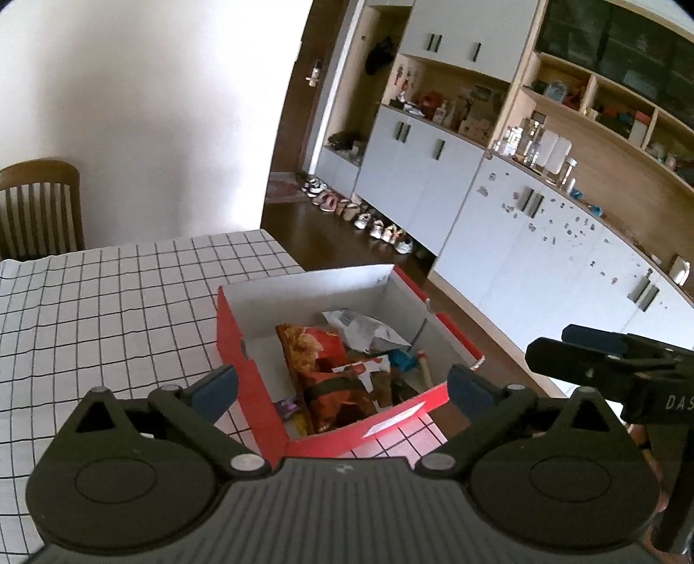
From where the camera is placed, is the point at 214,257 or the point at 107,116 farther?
the point at 107,116

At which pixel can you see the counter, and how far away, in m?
(109, 304), 0.411 m

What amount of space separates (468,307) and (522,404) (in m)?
2.064

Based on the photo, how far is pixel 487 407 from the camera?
0.099m

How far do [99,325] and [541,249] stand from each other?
1.869 meters

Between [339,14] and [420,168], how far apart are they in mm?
1795

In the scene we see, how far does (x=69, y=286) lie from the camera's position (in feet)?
1.314

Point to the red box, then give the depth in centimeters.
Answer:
(243,360), 31.8 centimeters

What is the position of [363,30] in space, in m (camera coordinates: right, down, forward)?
(0.174, -2.335, 2.230)

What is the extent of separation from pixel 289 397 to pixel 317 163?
2.958 m

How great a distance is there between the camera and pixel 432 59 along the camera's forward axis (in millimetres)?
1769

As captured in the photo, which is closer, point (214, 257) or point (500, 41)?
point (214, 257)

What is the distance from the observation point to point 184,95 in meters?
0.877

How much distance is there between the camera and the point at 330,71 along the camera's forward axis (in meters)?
2.489

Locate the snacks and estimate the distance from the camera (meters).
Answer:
[330,382], 0.311 meters

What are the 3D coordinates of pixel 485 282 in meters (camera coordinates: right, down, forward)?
(0.867, -0.048, 1.863)

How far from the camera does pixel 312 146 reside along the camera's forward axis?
2.919 metres

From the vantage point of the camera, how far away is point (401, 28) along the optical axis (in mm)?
2199

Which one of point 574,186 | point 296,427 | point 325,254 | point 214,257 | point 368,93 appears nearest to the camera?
point 296,427

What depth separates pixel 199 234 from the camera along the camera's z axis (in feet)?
4.236
